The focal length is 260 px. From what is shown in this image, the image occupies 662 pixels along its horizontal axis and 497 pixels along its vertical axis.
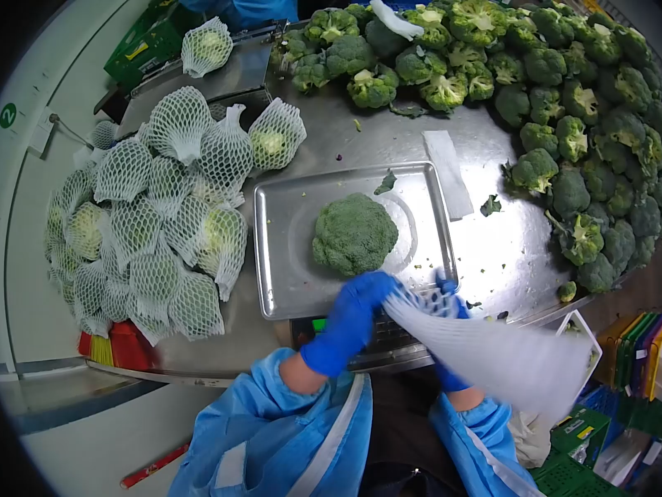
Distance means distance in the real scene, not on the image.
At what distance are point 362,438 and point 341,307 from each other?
151mm

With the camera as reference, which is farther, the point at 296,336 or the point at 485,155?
the point at 485,155

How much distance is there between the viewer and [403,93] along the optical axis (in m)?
0.592

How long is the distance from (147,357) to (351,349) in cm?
65.2

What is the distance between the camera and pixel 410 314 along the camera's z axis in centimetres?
25.0

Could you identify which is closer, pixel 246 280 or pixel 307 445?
pixel 307 445

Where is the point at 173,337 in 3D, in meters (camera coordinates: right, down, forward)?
(-0.411, 0.225, 0.536)

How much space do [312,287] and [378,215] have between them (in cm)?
16.6

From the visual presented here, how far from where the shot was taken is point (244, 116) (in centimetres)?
54.7

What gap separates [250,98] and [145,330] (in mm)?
616

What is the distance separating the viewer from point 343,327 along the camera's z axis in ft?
0.912

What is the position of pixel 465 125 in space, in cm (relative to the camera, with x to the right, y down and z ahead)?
(35.2, -33.1, 55.0)

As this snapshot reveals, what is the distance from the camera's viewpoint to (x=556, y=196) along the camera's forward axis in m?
0.441

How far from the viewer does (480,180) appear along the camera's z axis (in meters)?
0.525

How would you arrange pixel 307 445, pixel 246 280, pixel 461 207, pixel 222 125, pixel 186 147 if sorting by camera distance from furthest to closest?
pixel 246 280 > pixel 461 207 > pixel 222 125 > pixel 186 147 > pixel 307 445

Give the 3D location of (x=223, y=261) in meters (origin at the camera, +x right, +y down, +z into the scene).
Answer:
(-0.198, 0.024, 0.439)

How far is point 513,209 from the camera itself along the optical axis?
19.63 inches

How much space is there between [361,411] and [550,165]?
62.1 cm

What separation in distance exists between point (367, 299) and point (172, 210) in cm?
41.1

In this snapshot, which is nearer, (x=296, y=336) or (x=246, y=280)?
(x=296, y=336)

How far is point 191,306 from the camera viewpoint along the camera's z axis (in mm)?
450

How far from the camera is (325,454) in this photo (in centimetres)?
18.2

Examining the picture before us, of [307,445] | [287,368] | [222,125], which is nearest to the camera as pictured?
[307,445]
